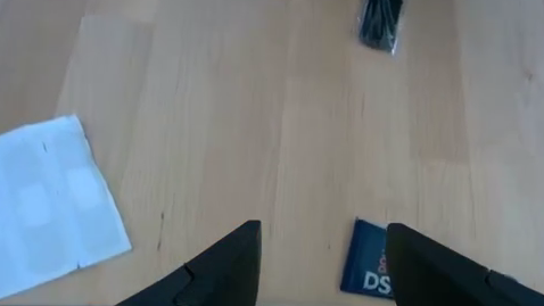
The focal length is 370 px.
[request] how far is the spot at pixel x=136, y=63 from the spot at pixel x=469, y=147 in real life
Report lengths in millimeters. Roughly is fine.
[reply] approx. 244 mm
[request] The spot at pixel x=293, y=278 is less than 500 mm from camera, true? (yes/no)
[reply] yes
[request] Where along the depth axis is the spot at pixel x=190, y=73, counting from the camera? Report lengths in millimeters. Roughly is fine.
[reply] approx. 254 mm
